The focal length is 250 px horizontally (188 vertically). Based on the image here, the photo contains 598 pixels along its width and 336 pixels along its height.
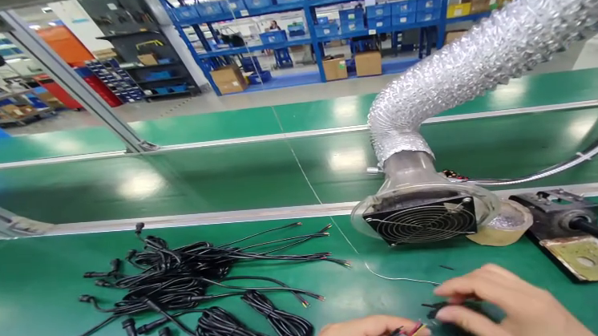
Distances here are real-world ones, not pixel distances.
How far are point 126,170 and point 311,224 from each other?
2.562ft

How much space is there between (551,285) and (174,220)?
0.592 metres

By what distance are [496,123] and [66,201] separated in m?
1.547

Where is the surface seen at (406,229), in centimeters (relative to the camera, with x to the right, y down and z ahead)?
(13.4, 10.1, 28.7)

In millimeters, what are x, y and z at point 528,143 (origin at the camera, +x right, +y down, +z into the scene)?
(1018, -150, 990)

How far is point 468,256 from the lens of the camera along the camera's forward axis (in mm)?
300

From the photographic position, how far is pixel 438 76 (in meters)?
0.281

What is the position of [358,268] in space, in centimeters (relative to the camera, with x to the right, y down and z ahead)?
(8.3, 18.7, 32.4)

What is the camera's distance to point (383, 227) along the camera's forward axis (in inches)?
11.40

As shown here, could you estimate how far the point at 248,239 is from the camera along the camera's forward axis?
0.430 metres

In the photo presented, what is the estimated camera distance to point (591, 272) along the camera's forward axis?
221 millimetres

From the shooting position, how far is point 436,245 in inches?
12.99

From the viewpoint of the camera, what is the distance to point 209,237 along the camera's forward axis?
1.492 feet

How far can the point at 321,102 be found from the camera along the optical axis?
185.93 inches

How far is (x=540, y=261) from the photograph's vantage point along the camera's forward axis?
0.850ft

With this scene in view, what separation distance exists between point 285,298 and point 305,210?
0.666 feet
